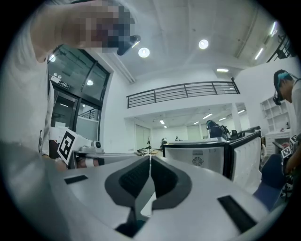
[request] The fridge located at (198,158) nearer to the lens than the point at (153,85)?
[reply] Yes.
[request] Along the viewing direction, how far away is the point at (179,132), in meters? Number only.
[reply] 7.366
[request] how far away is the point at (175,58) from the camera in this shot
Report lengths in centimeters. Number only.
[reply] 299.8
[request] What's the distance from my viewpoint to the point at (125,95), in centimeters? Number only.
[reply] 388.4
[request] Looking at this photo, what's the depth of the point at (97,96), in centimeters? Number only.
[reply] 239.1
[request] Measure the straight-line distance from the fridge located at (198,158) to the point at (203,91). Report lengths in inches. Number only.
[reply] 146.0
